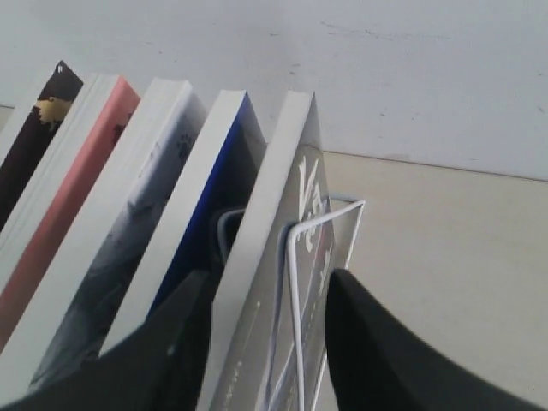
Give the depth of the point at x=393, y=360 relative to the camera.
about 75 mm
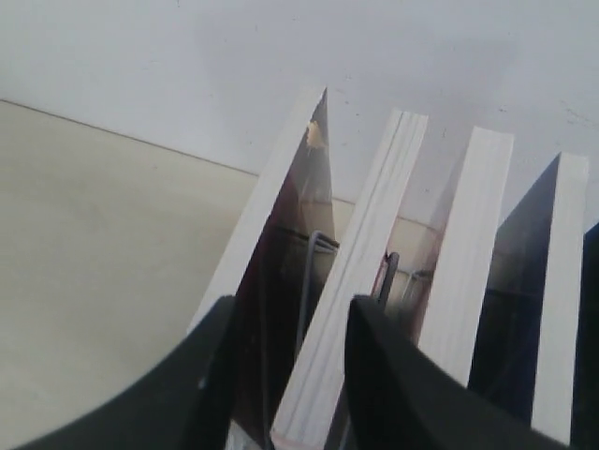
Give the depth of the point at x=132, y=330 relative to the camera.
about 372 mm
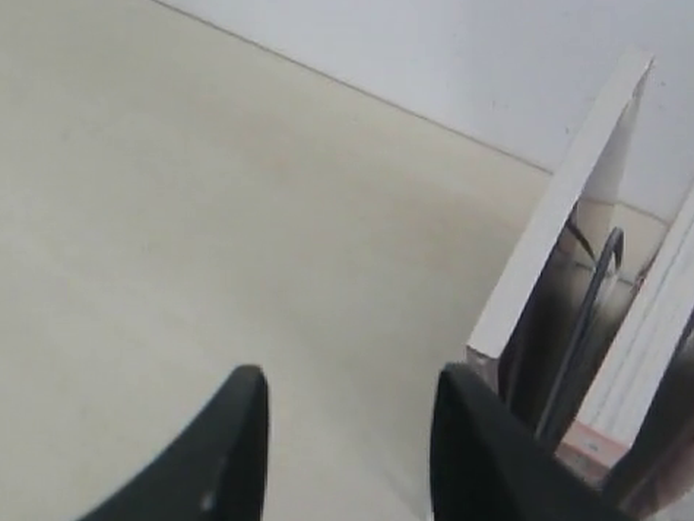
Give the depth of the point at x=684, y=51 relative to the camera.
about 371 mm
